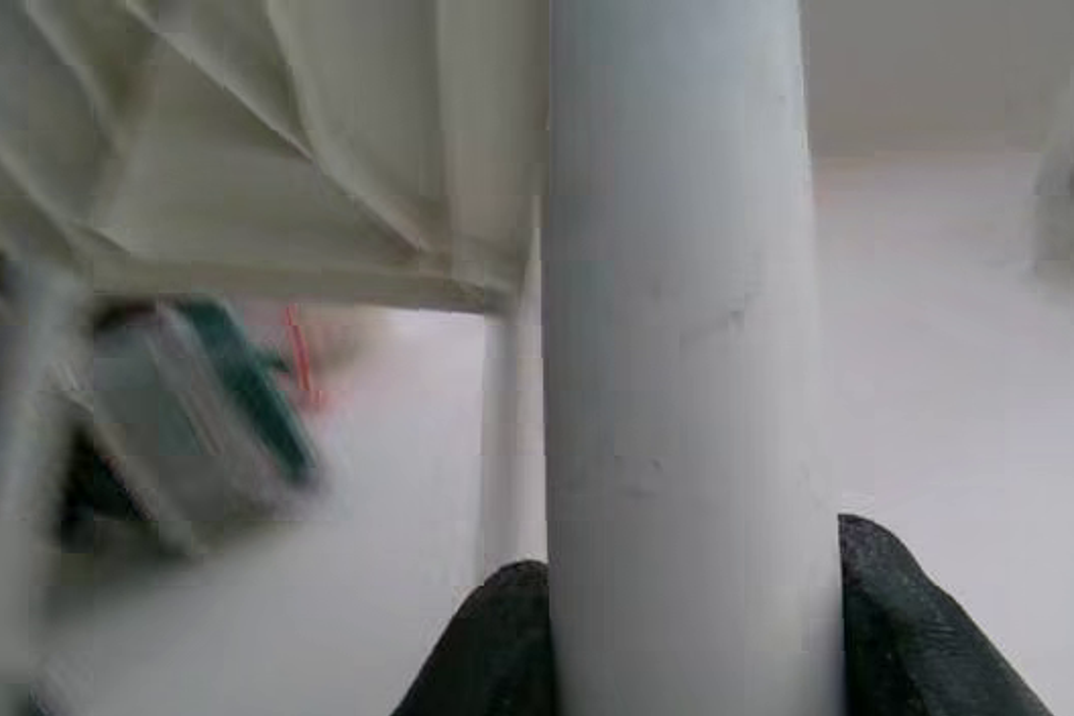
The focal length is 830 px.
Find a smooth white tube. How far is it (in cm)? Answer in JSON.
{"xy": [688, 479], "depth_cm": 7.2}
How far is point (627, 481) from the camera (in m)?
0.073
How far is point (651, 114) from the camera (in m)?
0.075
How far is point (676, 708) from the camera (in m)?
0.067
